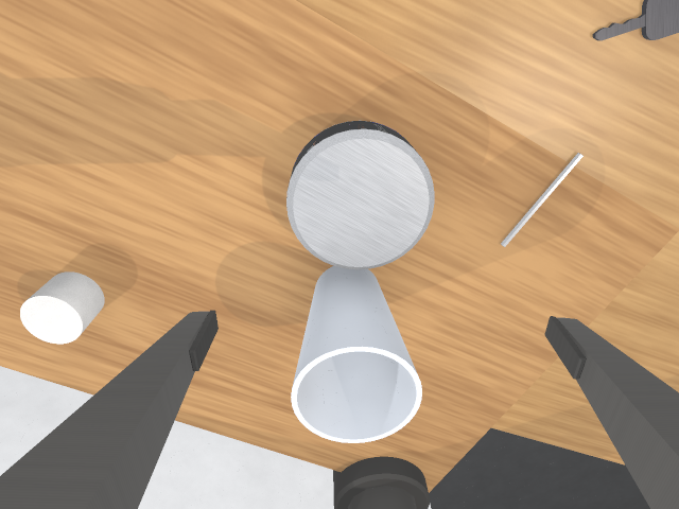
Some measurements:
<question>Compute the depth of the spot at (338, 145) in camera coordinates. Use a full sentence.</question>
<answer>The spot at (338, 145) appears at a camera distance of 22.0 cm.</answer>
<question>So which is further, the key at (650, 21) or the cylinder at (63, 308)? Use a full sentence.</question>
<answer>Looking at the key at (650, 21) and the cylinder at (63, 308), the one further back is the cylinder.</answer>
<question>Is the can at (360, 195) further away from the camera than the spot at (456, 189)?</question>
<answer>no</answer>
